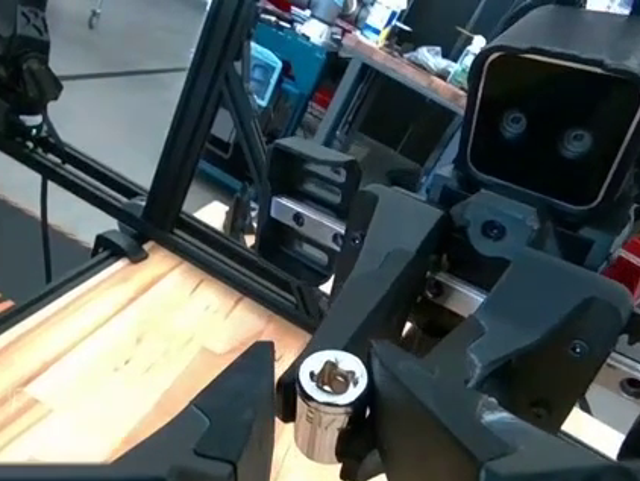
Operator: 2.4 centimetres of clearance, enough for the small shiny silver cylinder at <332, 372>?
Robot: yes
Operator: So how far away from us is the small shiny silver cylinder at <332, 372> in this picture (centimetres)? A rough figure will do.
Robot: Approximately 10 centimetres.
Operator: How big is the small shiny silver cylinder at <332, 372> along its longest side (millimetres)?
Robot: Looks like 24 millimetres.
